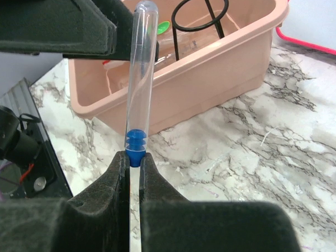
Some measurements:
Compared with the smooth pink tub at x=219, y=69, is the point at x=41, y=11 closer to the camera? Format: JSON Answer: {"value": true}
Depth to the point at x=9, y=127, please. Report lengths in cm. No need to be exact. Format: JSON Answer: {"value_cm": 41}
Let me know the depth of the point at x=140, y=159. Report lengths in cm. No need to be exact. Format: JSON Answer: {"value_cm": 13}
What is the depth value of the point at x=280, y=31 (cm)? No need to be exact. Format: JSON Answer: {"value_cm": 41}
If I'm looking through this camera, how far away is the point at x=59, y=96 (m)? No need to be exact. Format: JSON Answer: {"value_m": 0.57}
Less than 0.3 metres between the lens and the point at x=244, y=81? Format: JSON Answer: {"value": false}
